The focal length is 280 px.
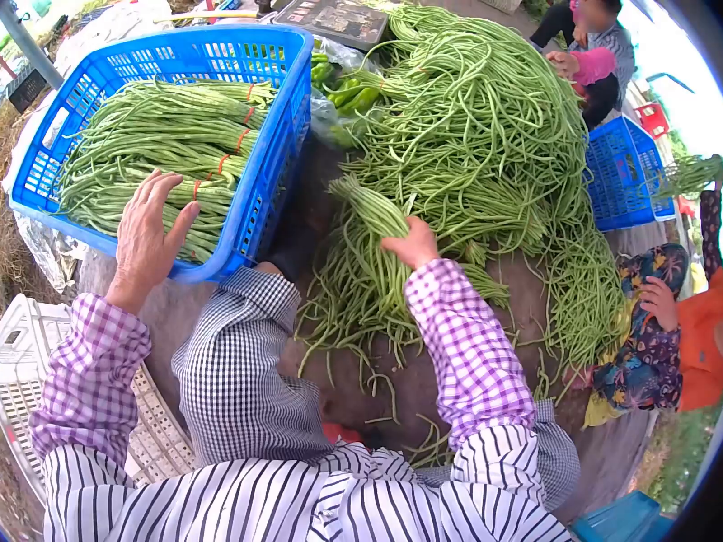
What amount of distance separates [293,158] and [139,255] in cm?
35.6

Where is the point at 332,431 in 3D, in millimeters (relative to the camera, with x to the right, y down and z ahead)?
(-56, 357, 538)

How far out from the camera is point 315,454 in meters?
0.31

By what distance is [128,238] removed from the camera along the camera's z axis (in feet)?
0.69

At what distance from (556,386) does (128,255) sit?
126.4cm

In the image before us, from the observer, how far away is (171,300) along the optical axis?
1.763 ft

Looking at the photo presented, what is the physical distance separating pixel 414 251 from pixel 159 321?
57.8 centimetres

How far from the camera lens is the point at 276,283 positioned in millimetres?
318

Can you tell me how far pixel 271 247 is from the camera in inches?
19.60

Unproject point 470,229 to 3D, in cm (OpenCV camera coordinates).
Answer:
(25.3, -9.5, 60.3)

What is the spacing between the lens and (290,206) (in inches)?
20.99

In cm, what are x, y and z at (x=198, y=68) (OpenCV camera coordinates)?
(-31.8, -41.5, 37.7)

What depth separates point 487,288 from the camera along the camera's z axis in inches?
24.80

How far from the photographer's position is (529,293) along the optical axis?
0.73 meters

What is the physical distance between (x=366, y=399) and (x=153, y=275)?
0.53 metres

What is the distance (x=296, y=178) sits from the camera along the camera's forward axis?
0.53 m
